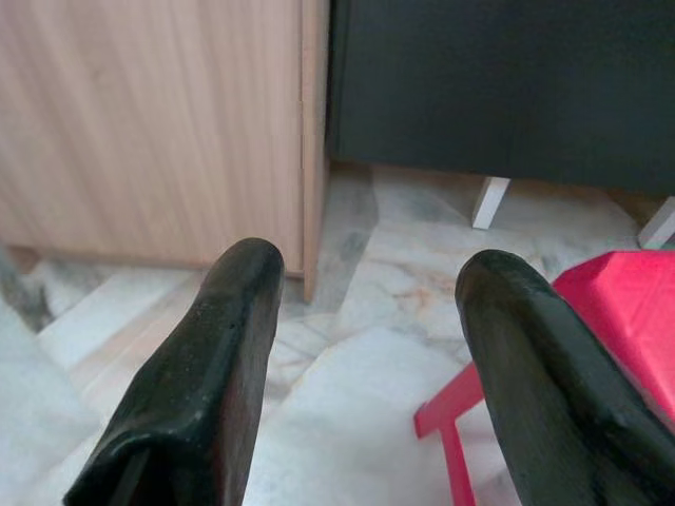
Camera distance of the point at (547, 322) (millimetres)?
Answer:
It's roughly 70 millimetres from the lens.
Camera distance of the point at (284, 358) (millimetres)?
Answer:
It's roughly 754 millimetres from the lens.
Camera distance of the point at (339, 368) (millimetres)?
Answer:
It's roughly 749 millimetres from the lens.
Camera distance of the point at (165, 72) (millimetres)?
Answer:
It's roughly 511 millimetres from the lens.
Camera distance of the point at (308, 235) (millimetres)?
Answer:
It's roughly 699 millimetres from the lens.
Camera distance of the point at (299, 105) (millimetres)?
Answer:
It's roughly 532 millimetres from the lens.
